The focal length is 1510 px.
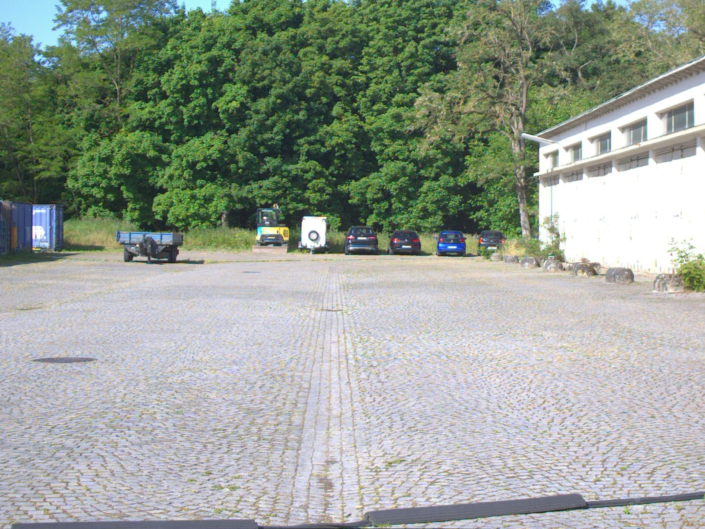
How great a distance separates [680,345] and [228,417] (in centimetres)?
814

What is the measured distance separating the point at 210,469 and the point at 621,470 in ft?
8.45

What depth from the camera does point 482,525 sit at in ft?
25.9

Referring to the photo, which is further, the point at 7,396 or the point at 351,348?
the point at 351,348

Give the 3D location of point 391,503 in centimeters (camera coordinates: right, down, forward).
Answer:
(22, 135, 859)

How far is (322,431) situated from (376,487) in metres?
2.36

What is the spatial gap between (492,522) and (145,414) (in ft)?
15.8

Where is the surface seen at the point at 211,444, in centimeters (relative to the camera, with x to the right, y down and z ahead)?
(-100, 126, 1070)

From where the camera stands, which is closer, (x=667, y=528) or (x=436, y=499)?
(x=667, y=528)

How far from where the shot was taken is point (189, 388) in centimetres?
1400

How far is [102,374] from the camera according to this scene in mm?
15199

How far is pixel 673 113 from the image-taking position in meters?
44.5

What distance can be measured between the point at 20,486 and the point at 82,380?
5.99 metres

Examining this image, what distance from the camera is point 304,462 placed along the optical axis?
1000 cm

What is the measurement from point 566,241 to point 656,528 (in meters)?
55.8

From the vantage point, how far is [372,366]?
1690 cm

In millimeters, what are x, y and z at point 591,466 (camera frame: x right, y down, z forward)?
(1520, 1270, 9574)

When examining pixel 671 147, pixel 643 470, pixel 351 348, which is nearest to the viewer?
pixel 643 470

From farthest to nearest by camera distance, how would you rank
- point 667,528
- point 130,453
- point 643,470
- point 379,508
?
point 130,453
point 643,470
point 379,508
point 667,528

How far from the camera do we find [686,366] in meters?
16.0

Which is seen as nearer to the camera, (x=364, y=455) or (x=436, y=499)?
(x=436, y=499)

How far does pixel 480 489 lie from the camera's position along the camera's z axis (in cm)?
894

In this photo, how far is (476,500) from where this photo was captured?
337 inches
